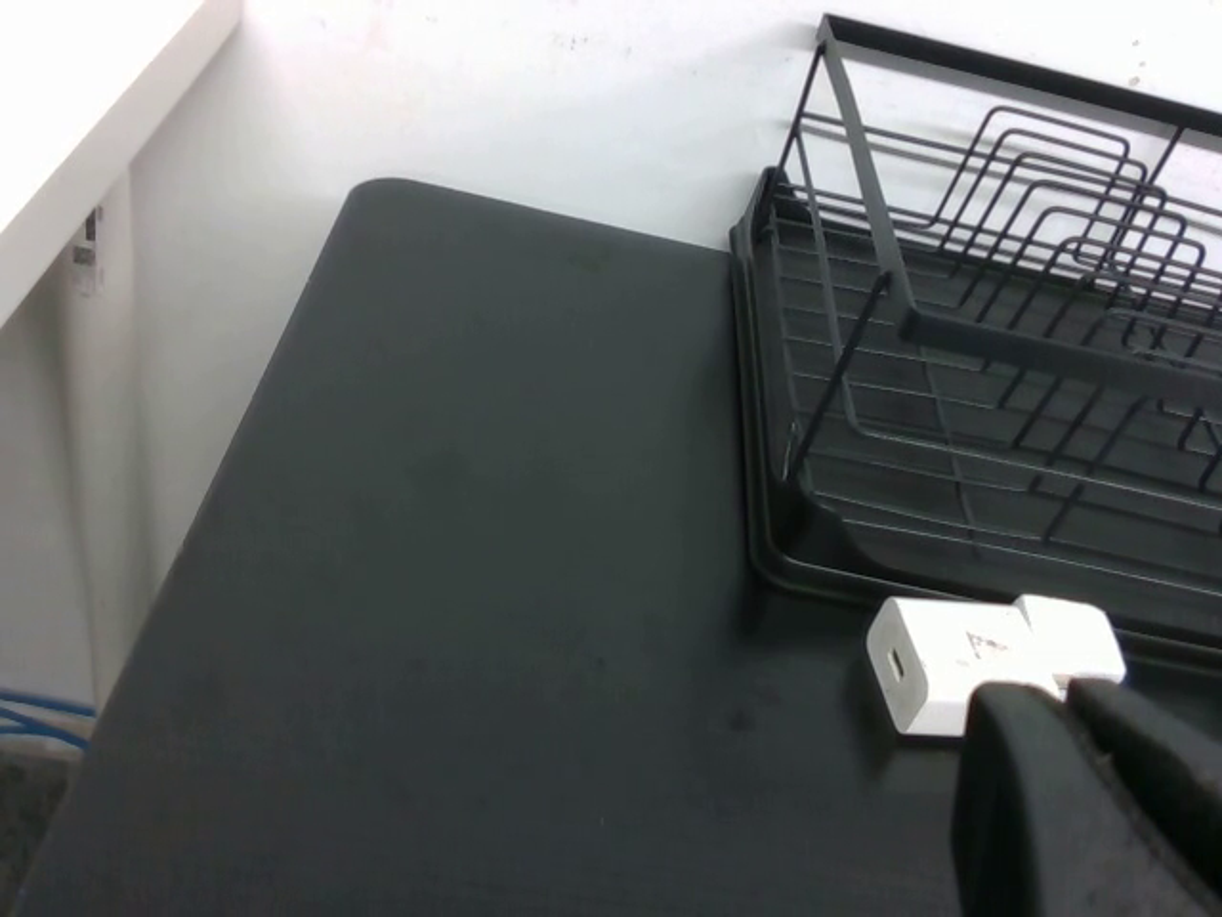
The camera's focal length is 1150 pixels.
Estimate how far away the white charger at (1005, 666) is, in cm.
44.3
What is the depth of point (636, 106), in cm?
71.5
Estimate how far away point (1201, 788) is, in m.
0.089
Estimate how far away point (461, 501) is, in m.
0.487
